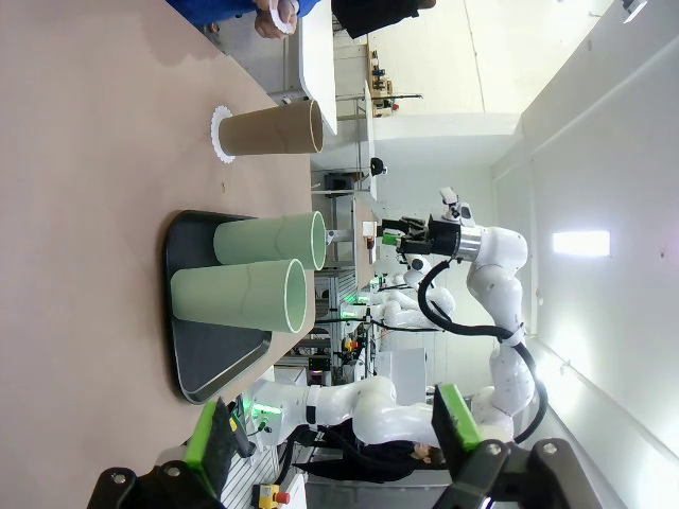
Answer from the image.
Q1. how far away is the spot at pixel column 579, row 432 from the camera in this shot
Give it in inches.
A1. 102 in

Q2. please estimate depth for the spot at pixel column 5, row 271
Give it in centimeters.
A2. 22 cm

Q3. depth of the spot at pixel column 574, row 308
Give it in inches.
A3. 117 in

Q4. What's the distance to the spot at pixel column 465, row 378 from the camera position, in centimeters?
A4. 548 cm

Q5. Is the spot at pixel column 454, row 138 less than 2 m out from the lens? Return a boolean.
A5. false

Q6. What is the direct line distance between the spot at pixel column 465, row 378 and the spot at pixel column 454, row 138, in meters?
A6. 3.55 m

